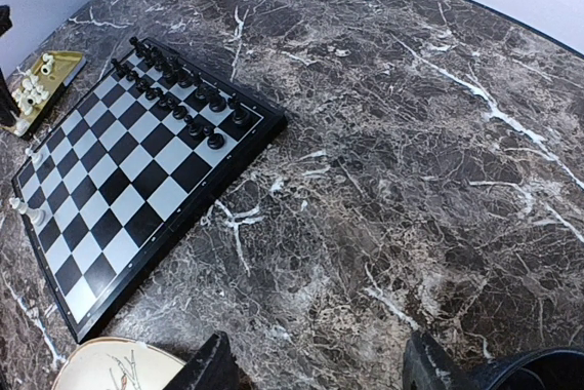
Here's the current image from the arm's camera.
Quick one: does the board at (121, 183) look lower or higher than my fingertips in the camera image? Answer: higher
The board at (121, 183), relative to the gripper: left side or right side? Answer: left
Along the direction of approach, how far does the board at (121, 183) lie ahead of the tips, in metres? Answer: 0.210
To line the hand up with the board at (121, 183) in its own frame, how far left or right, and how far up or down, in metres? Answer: 0.194 to the left, 0.056 down
